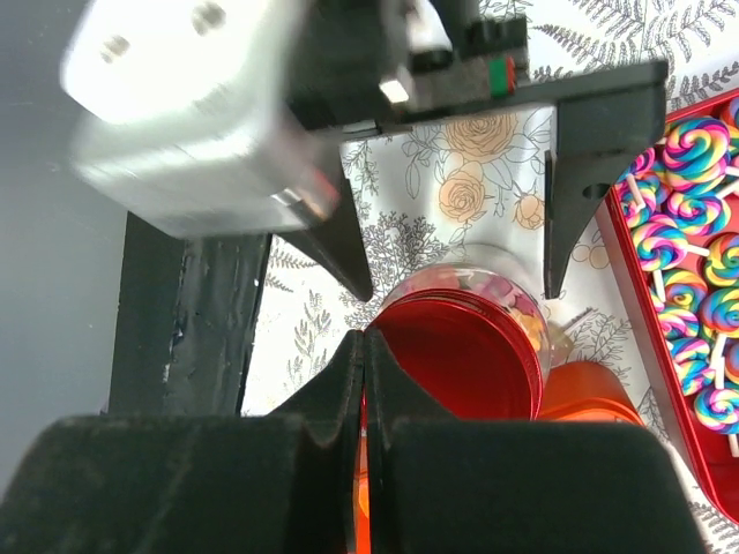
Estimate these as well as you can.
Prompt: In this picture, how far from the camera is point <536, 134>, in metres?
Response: It's roughly 0.246 m from the lens.

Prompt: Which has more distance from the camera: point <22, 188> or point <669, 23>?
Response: The more distant is point <22, 188>.

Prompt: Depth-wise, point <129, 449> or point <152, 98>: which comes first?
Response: I'd say point <129, 449>.

